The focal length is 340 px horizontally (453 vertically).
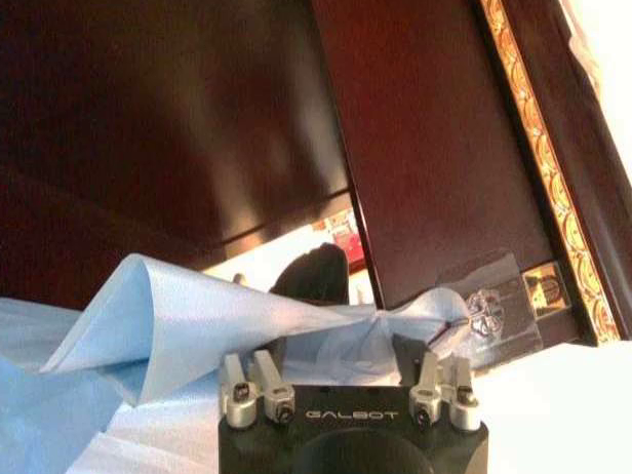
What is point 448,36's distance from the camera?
0.29m

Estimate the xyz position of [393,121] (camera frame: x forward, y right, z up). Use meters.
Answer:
(0.289, 0.068, 0.076)

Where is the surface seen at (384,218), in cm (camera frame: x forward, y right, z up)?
(27.0, 5.6, 1.2)

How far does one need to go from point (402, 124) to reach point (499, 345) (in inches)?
5.99

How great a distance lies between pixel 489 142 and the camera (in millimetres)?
269

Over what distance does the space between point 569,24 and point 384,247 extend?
0.17m

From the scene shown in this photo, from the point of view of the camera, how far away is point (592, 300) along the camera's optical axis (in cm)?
21.6

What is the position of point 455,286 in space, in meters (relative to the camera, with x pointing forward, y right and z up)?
(0.244, 0.103, -0.028)

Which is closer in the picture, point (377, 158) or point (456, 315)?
point (456, 315)

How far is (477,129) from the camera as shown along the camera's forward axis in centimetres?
27.3

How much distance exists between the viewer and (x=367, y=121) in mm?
293

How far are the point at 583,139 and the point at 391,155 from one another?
0.442 feet

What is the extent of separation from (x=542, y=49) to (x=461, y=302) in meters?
0.16

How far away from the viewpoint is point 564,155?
0.23 m

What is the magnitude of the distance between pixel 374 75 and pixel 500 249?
15.4cm

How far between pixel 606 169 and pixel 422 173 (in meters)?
0.12

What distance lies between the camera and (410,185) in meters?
0.27

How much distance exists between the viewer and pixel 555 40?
239mm

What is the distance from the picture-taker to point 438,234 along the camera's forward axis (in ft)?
0.85

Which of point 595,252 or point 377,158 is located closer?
point 595,252
